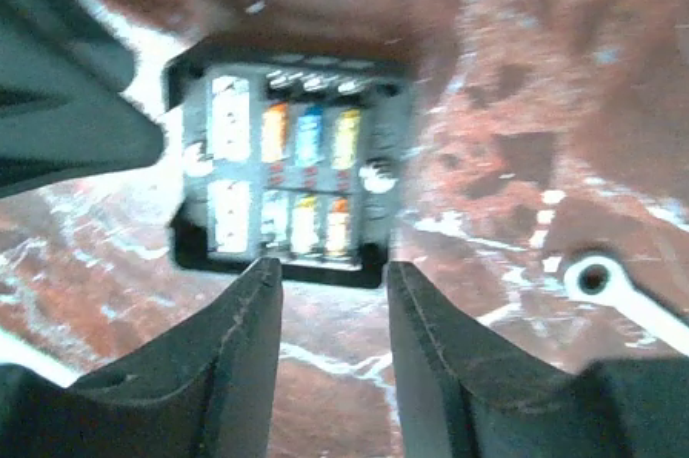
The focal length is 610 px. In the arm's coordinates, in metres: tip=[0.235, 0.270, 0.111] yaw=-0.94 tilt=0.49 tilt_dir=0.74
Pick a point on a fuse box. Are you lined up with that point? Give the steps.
Fuse box: at (291, 175)
Spot straight below the gripper: (337, 164)
Gap right in the picture ≈ -0.017 m
Gap up in the picture ≈ -0.005 m
Picture right, in the arm's axes = (cos(yaw), sin(yaw)) = (cos(-0.94), sin(-0.94)) = (0.590, -0.808)
Picture up, in the arm's axes = (-sin(yaw), cos(yaw)) = (0.808, 0.590)
Move = gap right × picture right + gap up × picture up = -0.017 × (0.590, -0.808) + (-0.005) × (0.808, 0.590) = (-0.014, 0.011) m
New position = tip + move = (0.235, 0.270) + (-0.014, 0.011) = (0.221, 0.281) m
Length of the move = √((-0.014)² + 0.011²) = 0.018 m
Lined up (within 0.02 m)? 0.018 < 0.02, so yes
